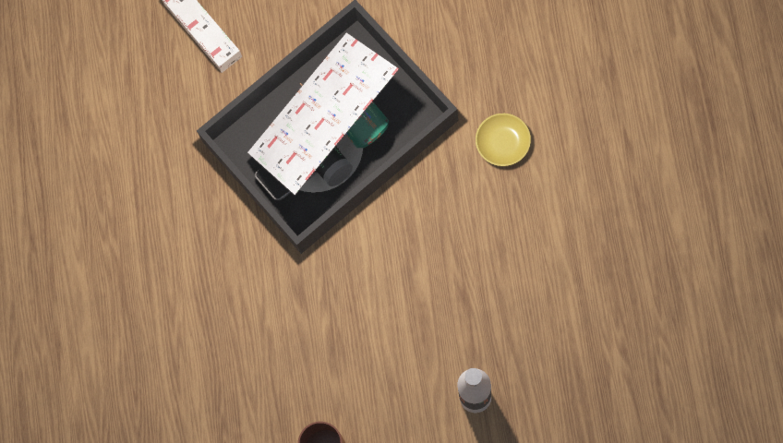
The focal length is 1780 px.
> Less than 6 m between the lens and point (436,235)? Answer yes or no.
yes
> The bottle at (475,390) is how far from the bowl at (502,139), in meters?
0.55
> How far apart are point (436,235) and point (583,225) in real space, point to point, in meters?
0.28
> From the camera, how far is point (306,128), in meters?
3.33
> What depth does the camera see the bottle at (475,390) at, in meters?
3.15
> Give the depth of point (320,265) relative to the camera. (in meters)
3.40
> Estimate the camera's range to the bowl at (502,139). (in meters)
3.44
